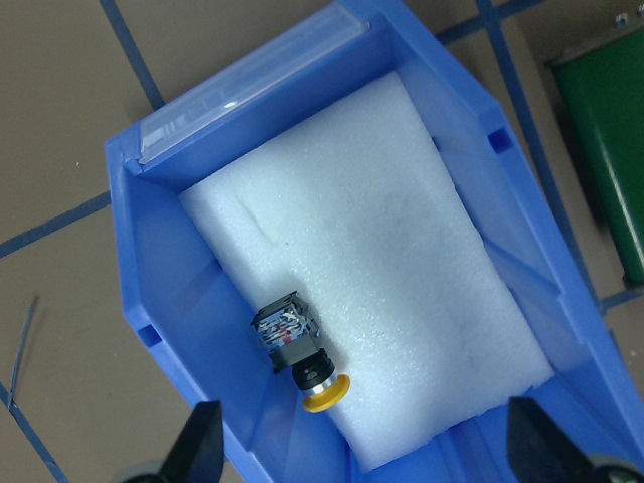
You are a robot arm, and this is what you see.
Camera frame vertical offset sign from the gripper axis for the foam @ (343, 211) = up
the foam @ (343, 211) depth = 12.8 inches
